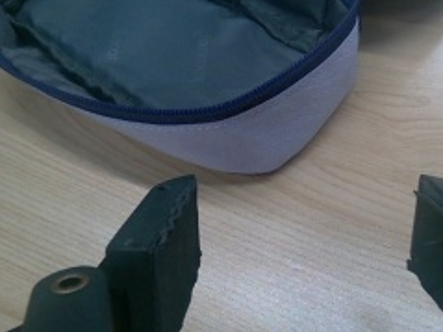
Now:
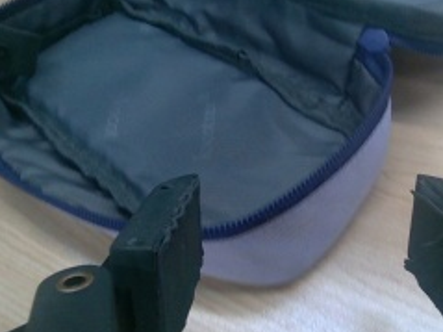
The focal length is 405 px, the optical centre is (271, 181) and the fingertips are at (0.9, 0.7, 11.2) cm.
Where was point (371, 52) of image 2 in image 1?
out of view
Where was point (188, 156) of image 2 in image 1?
[183, 77]
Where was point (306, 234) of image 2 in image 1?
[285, 126]
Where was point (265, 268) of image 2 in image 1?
[248, 155]
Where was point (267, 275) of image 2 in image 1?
[250, 164]
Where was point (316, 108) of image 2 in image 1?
[296, 39]
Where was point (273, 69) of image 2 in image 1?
[261, 9]
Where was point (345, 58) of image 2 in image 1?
out of view
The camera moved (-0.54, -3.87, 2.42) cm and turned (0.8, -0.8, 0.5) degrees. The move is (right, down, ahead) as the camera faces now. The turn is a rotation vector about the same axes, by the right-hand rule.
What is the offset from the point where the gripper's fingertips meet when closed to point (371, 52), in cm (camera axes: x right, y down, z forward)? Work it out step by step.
Same point in image 1: out of view, so can't triangulate
Estimated depth ~ 17.2 cm
Right of the camera = (x - centre x) * depth / focal length = (371 - 271) * 17.2 / 405 = 4.2 cm
Down from the camera = (y - centre y) * depth / focal length = (52 - 181) * 17.2 / 405 = -5.5 cm
Offset = (right, down, depth) - fingertips = (4.2, -5.5, 17.2) - (0.9, 0.7, 11.2) = (3.3, -6.2, 6.0) cm
Would the fingertips close on that exact spot? no
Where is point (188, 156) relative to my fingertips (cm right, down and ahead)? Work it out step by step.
Same point in image 1: (183, 77)
Lens distortion: small
Without the rotation = (183, 77) rotated by (-0.8, 0.8, -0.5) degrees = (188, 84)
Shift in y = 84 - 156 = -72 px
Pixels from centre = 84 - 181 = -97 px
Depth = (focal length * move down - pixels from centre * move ahead) / shift = (405 * (-3.87) - (-97) * 2.42) / (-72) = (-1567.35 - (-234.74)) / (-72) = -1332.61 / (-72) = 18.5 cm
Right of the camera = (x - centre x) * depth / focal length = (188 - 271) * 18.5 / 405 = -3.8 cm
Down from the camera = (y - centre y) * depth / focal length = (156 - 181) * 18.5 / 405 = -1.1 cm
Offset = (right, down, depth) - fingertips = (-3.8, -1.1, 18.5) - (0.9, 0.7, 11.2) = (-4.7, -1.8, 7.3) cm
Would the fingertips close on that exact spot? no
